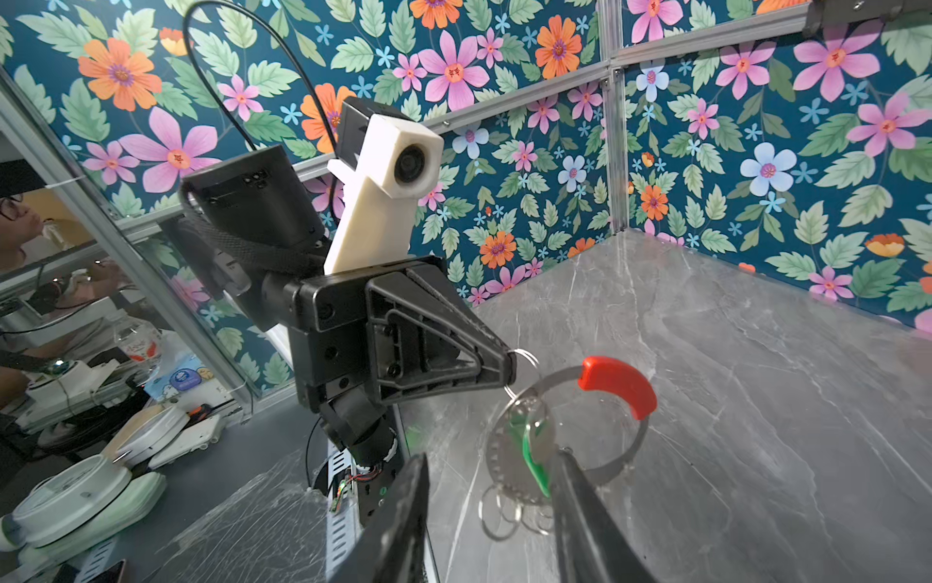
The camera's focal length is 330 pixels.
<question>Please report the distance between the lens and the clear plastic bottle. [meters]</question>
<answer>0.732 m.</answer>
